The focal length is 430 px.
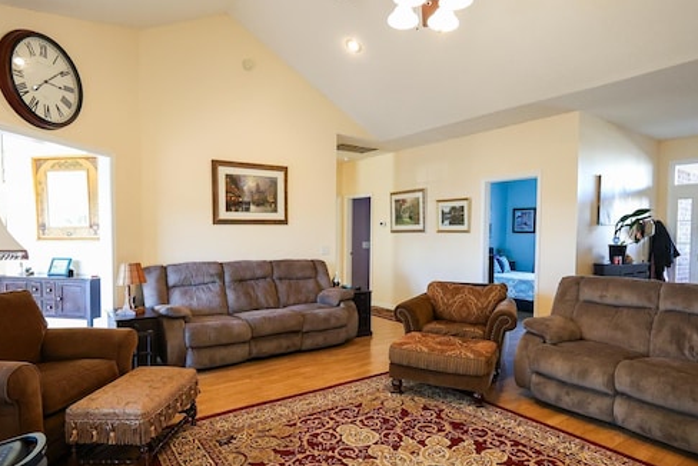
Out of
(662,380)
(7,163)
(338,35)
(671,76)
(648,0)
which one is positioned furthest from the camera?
(7,163)

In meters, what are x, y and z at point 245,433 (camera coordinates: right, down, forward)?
(-0.66, 1.29, 2.71)

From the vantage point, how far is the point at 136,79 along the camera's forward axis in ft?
14.9

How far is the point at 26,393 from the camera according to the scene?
209cm

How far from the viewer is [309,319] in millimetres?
4553

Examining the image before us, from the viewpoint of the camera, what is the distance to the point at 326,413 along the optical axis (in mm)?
3010

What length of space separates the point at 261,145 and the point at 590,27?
11.8 feet

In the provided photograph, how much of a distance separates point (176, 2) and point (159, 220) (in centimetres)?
214

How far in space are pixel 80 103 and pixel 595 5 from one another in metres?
4.25

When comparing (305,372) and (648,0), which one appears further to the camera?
(305,372)

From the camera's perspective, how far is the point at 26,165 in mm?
5682

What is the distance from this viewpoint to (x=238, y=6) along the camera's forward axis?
4.94 meters

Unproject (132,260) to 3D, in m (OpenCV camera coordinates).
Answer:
(-2.26, 0.30, 4.55)

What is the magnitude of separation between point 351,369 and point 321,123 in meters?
3.32

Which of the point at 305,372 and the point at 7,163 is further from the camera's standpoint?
the point at 7,163

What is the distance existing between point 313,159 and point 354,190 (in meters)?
2.33

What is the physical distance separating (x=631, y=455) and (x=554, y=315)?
52.5 inches

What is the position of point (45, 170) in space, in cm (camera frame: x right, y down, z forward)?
(-390, -79, 567)

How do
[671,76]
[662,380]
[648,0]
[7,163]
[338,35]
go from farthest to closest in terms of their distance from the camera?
[7,163], [338,35], [671,76], [648,0], [662,380]

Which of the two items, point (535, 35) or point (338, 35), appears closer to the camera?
point (535, 35)

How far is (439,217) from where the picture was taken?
6340 millimetres

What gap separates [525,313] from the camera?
6.81 metres

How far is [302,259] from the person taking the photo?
18.4 ft
